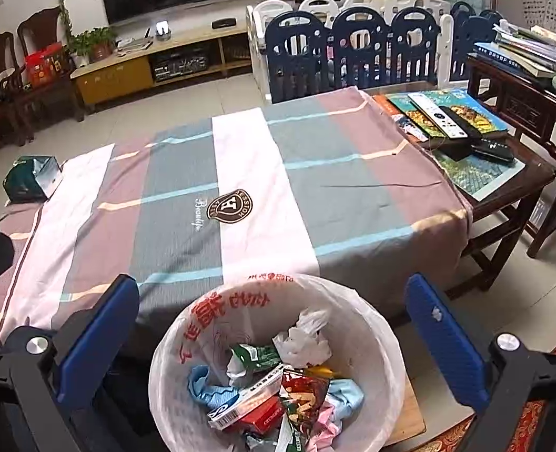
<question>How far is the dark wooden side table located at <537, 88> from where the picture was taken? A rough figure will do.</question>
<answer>65 cm</answer>
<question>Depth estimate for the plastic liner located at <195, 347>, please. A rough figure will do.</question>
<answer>40 cm</answer>
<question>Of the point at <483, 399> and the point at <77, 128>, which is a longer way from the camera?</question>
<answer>the point at <77, 128></answer>
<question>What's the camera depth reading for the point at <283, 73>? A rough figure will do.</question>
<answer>165 cm</answer>
